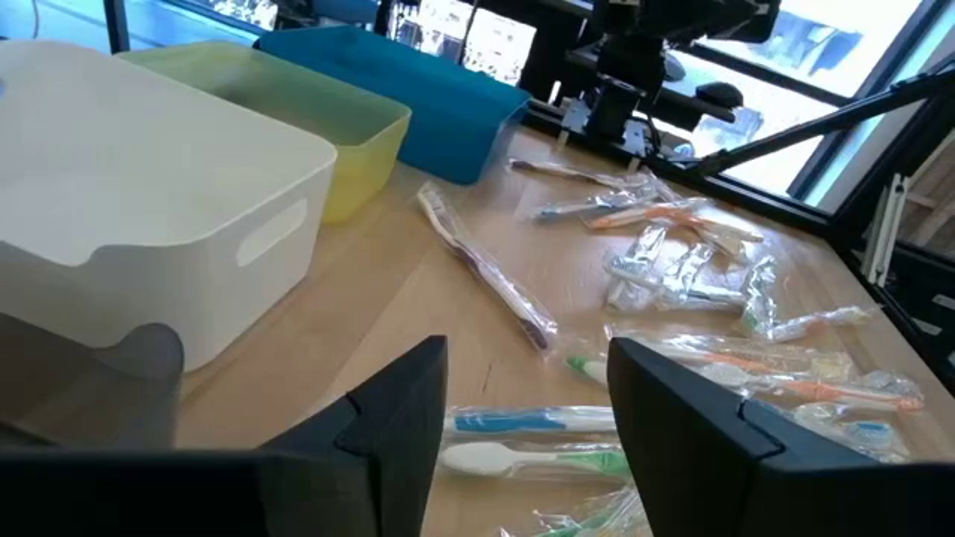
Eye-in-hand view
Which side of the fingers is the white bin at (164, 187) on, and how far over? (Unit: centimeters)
left by 22.7
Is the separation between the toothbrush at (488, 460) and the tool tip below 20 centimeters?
yes
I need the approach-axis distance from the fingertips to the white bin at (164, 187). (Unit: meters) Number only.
0.229
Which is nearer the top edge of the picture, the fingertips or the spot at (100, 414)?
the fingertips
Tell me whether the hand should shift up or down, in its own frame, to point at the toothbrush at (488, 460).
down
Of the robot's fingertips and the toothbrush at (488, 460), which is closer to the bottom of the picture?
the toothbrush at (488, 460)
